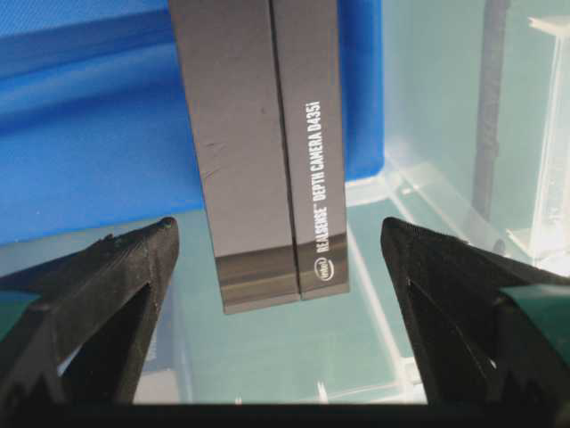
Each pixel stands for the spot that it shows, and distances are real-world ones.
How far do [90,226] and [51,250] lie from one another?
29 millimetres

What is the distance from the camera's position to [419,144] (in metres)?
0.279

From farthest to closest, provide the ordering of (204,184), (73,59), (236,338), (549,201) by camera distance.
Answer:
1. (73,59)
2. (236,338)
3. (204,184)
4. (549,201)

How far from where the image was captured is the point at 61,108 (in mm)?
272

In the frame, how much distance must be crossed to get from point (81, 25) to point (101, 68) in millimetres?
21

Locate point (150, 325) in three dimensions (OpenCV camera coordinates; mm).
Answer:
(-32, 29, 143)

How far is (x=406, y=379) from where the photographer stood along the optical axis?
8.27 inches

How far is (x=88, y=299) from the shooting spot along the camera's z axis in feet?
0.352

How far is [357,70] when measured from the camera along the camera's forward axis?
0.276m

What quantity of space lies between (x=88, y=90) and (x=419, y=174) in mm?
166

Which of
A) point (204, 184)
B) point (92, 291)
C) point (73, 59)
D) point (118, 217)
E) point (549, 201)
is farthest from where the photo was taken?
point (118, 217)

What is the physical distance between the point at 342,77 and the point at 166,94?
86 mm

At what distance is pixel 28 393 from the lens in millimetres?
88

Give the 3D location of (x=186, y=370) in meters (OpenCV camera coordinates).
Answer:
(-0.035, 0.062, 0.220)

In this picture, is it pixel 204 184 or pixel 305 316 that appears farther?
pixel 305 316

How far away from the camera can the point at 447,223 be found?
256mm

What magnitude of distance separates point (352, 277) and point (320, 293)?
35mm

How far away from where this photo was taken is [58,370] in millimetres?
98

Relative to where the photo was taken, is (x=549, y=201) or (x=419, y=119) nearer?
(x=549, y=201)

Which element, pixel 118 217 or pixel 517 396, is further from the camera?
pixel 118 217

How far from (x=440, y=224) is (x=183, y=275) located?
122 millimetres

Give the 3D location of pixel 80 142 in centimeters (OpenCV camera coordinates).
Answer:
(-9.6, -3.4, 27.9)

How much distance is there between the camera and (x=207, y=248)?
285mm
